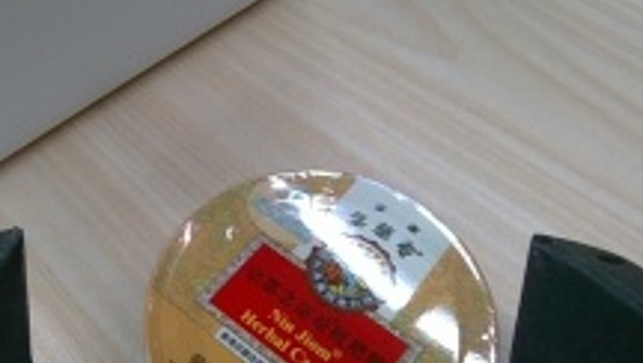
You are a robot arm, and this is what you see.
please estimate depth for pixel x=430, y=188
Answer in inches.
7.0 in.
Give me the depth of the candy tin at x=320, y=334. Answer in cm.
12.5 cm.
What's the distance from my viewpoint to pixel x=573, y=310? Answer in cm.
9.1 cm.
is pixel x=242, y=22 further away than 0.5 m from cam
No.
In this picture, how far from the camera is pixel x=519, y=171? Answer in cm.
18.3 cm.
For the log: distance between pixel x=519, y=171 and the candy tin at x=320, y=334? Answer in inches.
3.3 in.
